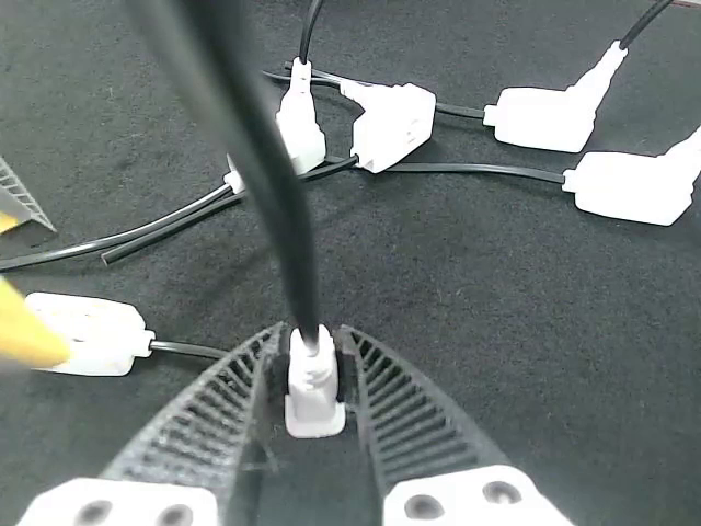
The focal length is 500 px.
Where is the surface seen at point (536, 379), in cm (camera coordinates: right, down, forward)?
(8.2, 5.3, 21.4)

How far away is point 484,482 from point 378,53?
0.292 m

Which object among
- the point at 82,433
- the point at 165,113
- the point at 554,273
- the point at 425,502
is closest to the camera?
the point at 425,502

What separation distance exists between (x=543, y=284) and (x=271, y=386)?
16.6 centimetres

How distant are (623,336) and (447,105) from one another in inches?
6.06

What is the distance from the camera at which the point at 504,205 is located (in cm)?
25.9

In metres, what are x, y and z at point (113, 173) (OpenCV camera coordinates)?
(-0.128, -0.046, 0.279)

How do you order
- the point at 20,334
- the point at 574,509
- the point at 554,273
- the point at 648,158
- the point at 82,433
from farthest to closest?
the point at 648,158
the point at 554,273
the point at 82,433
the point at 574,509
the point at 20,334

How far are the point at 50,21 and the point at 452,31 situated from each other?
27.8cm

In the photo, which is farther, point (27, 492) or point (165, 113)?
point (165, 113)

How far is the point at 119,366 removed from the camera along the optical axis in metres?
0.209

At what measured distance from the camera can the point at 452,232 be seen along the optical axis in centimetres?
25.1

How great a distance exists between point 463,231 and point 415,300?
0.046m

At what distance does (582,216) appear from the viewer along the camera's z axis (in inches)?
9.98

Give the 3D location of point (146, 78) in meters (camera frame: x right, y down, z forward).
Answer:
(-0.125, -0.112, 0.316)

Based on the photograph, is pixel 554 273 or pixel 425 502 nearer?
pixel 425 502

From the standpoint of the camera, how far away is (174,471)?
0.274ft

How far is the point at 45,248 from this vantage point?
0.842 ft

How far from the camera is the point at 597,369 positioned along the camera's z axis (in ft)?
0.705

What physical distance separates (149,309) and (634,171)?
0.242 metres

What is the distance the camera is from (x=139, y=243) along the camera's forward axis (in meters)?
0.255

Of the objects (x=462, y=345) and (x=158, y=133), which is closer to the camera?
(x=462, y=345)

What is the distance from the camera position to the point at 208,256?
25.0 centimetres
